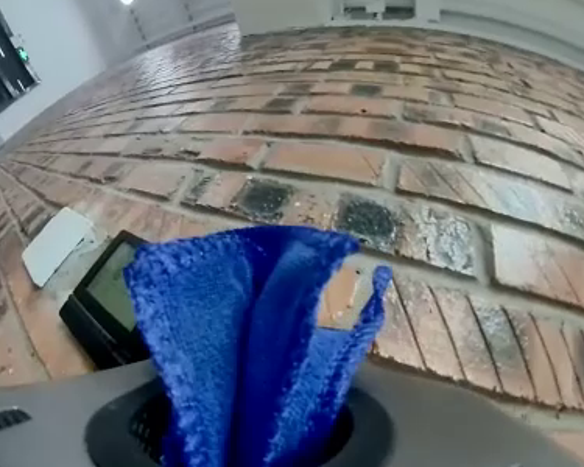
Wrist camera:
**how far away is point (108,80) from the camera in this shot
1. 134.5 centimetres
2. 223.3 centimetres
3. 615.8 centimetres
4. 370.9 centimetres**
1.

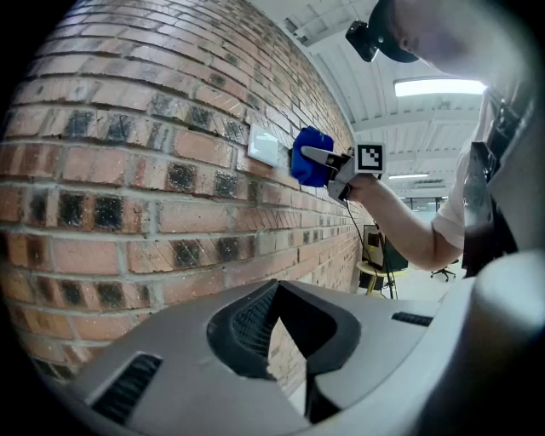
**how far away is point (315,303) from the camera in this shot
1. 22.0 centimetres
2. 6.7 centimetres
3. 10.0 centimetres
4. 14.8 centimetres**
2.

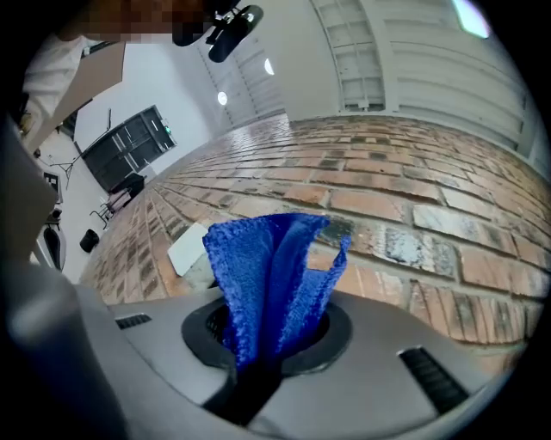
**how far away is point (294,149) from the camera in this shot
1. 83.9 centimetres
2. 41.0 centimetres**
2.

